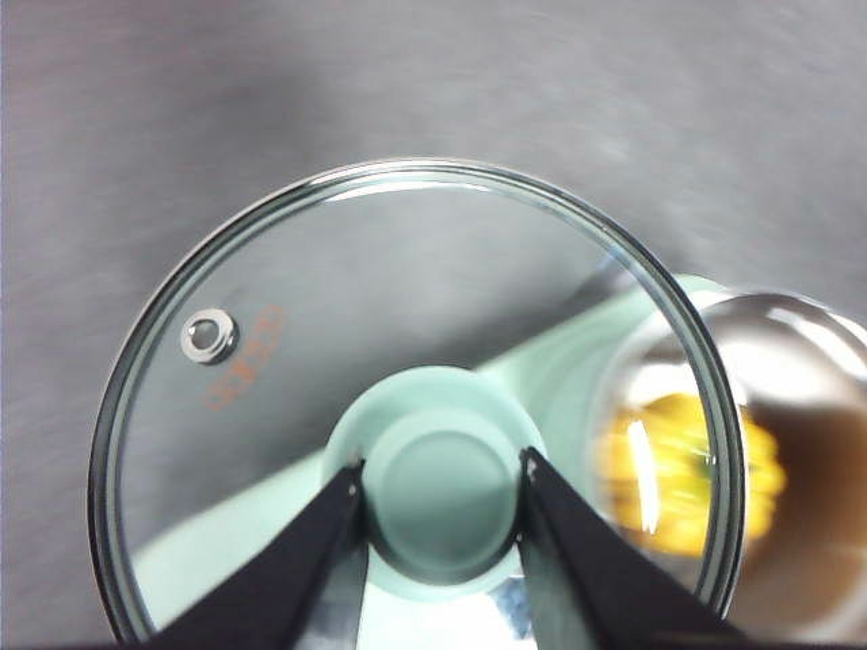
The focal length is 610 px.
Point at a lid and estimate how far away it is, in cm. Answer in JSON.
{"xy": [413, 408], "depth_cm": 11.8}
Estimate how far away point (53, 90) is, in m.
0.38
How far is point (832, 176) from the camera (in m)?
0.46
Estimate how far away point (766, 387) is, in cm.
31.3
